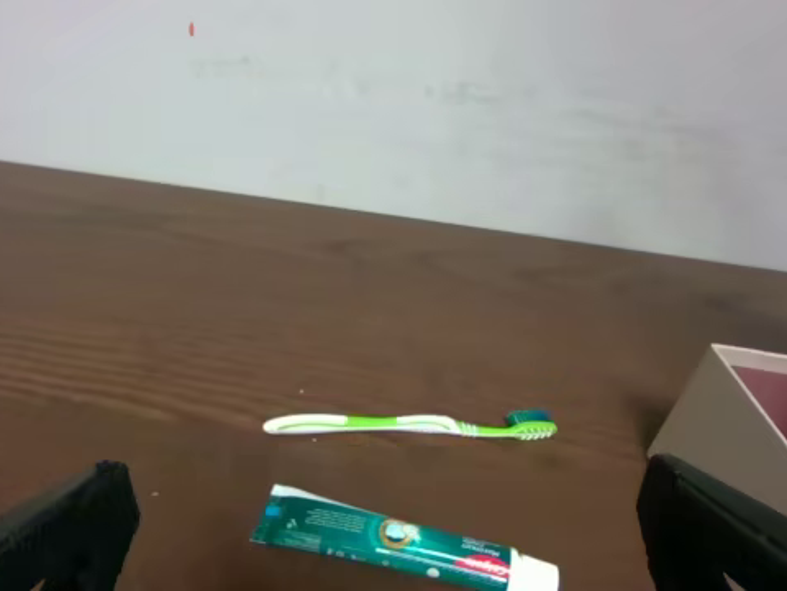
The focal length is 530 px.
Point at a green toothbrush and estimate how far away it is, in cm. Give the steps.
Position in the image: (532, 426)
Edge pixels: (264, 425), (554, 425)
Span in pixels = 554 − 264 = 290 px
True span ≈ 18.7 cm
Distance = focal length × true span / span in pixels = 530 × 18.7 / 290 = 34.2 cm
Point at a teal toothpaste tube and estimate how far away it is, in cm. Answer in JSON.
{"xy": [310, 524], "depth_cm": 26.0}
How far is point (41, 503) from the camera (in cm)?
7.4
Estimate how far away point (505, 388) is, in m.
0.38
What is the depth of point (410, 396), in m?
0.36
